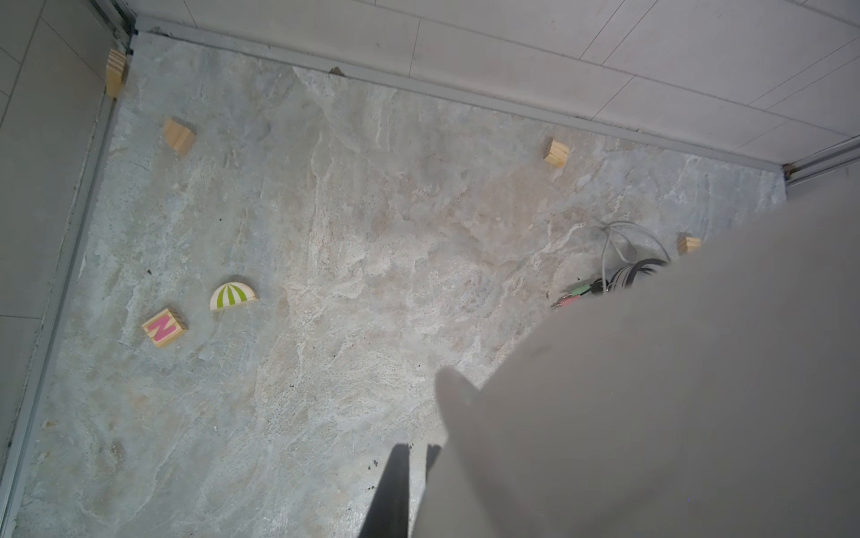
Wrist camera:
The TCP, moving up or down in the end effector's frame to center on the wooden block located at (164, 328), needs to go 4 inches down.
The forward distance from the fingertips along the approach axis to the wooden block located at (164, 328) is 9 inches.
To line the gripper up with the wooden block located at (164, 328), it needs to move 11 inches to the left.
